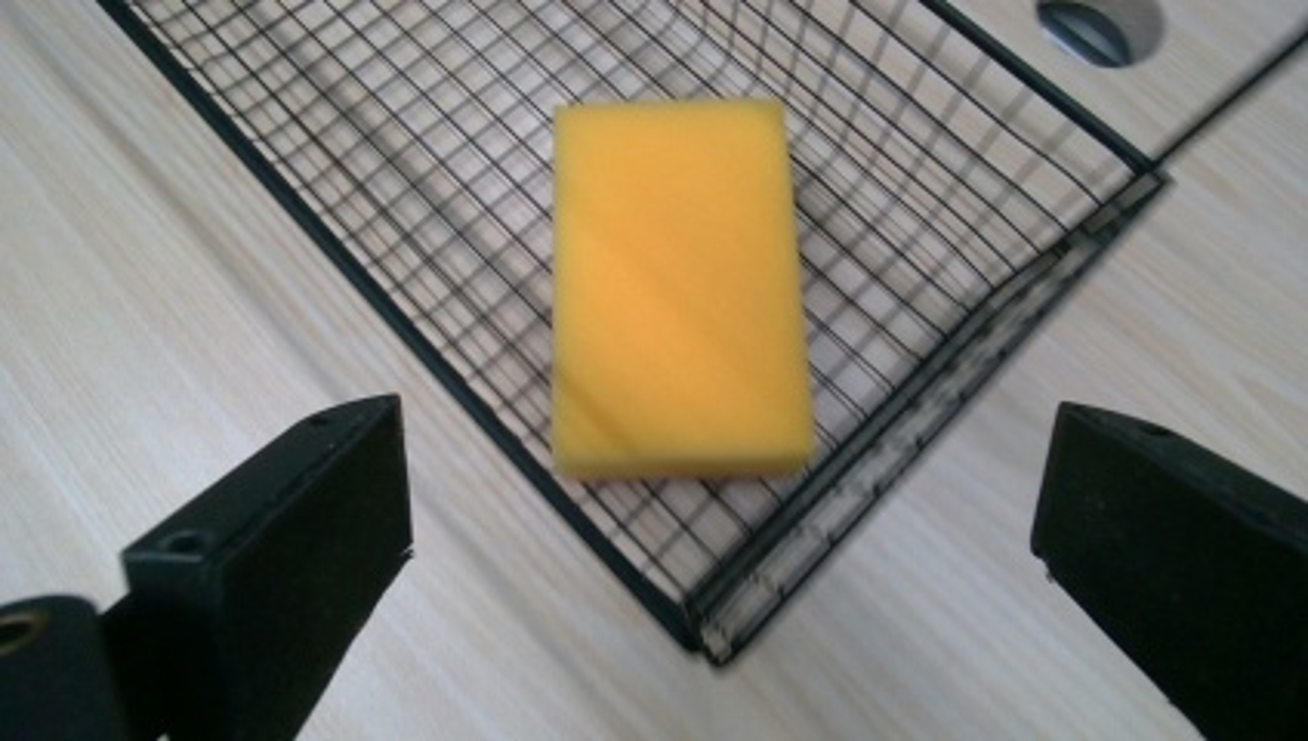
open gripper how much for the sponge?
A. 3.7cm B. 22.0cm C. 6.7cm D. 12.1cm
C.

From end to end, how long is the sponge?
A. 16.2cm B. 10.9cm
B.

